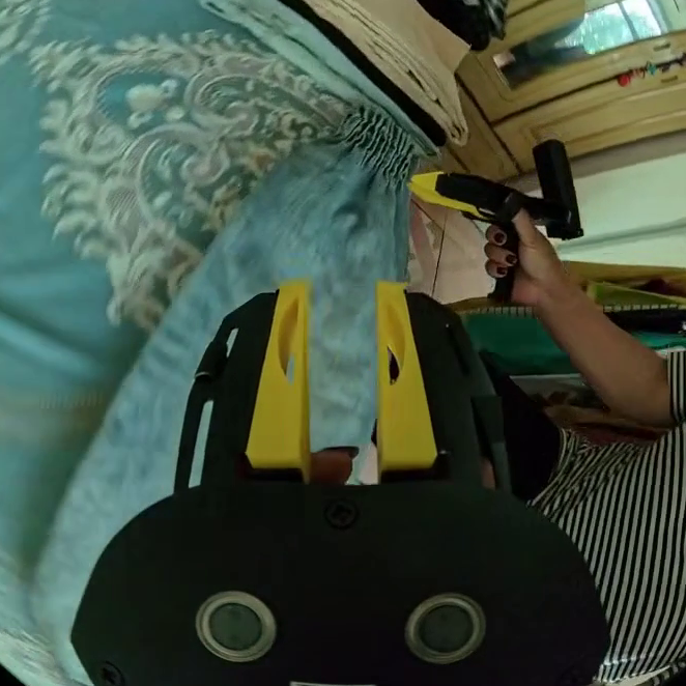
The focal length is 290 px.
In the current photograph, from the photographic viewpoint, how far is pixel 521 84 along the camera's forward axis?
884 millimetres

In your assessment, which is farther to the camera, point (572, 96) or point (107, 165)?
point (572, 96)

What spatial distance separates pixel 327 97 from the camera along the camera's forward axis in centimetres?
35.3

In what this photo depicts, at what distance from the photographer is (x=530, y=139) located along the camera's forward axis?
118.2cm

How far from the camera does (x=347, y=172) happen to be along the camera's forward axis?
374mm

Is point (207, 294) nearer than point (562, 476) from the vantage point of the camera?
Yes

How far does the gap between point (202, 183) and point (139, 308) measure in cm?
15.0

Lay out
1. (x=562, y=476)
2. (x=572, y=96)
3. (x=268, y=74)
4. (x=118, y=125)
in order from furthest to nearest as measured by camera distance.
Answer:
1. (x=572, y=96)
2. (x=562, y=476)
3. (x=268, y=74)
4. (x=118, y=125)

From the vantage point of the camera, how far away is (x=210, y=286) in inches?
11.14

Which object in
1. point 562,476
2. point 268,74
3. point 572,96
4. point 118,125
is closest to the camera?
point 118,125

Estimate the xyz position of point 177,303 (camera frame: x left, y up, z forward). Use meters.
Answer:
(0.166, 0.036, 0.265)

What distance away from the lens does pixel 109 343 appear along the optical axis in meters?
0.227

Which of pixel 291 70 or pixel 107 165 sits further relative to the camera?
pixel 291 70

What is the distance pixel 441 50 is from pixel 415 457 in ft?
2.563

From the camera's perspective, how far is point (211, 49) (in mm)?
234

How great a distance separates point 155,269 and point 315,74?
38.3 centimetres

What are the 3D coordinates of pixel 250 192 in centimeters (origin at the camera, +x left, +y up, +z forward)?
(10.9, 17.3, 30.0)

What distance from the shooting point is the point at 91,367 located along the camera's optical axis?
0.217 metres

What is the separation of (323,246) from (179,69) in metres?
0.304

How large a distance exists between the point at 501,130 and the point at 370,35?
145.7 centimetres

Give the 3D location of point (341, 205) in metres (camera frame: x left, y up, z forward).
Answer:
(0.002, 0.187, 0.371)

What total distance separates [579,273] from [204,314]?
1.118m

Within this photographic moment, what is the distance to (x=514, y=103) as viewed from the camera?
0.997 metres
